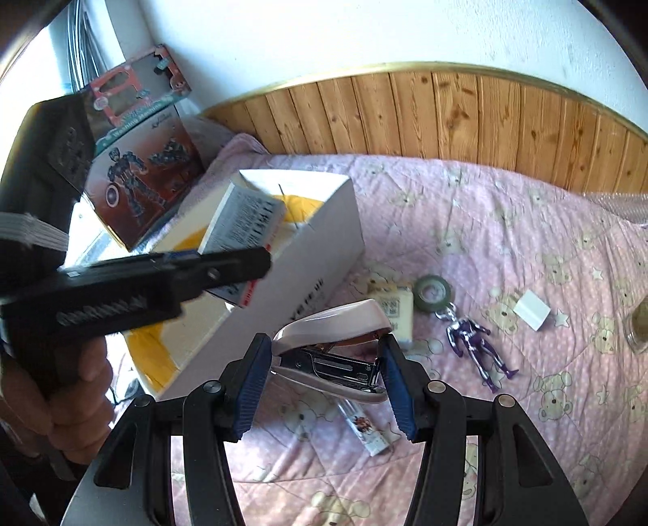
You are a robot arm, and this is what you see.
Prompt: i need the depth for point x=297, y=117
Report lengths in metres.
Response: Looks like 0.581 m.

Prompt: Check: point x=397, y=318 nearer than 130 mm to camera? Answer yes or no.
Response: No.

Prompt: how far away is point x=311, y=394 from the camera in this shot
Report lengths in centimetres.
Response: I'd estimate 24.4 cm.

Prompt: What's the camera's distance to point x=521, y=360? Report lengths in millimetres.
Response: Its depth is about 195 mm.

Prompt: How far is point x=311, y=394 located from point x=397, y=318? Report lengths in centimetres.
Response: Straight line: 12.1 cm.

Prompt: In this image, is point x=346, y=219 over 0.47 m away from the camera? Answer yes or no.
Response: No.

